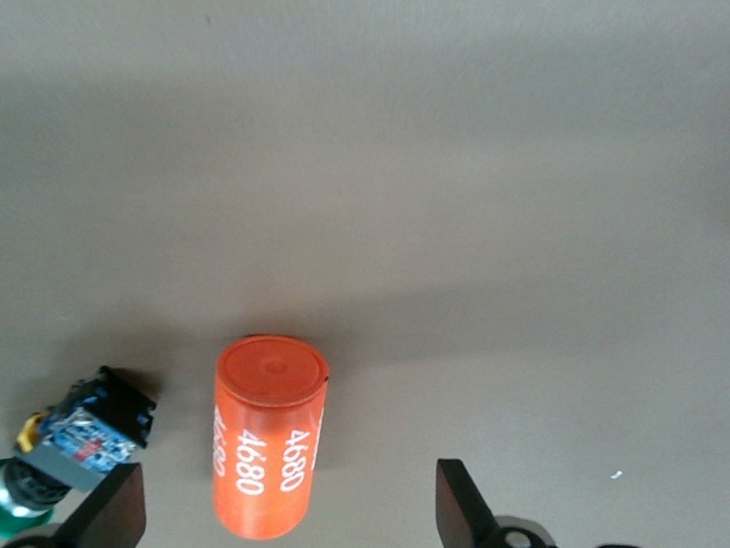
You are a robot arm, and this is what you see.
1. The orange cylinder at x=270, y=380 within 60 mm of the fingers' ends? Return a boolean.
True
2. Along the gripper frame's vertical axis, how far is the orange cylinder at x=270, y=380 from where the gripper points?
21 mm up
